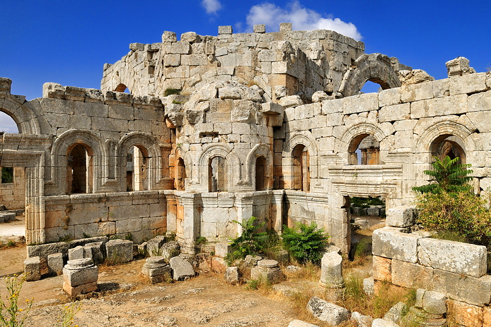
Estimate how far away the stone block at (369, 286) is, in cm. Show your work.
Edges: (369, 277), (369, 296)
Real span ≈ 36.9 cm
Span in pixels = 296 − 277 = 19 px
Focal length ≈ 350 px
Distance = focal length × real span ÷ span in pixels = 350 × 36.9 ÷ 19 = 679.7 cm
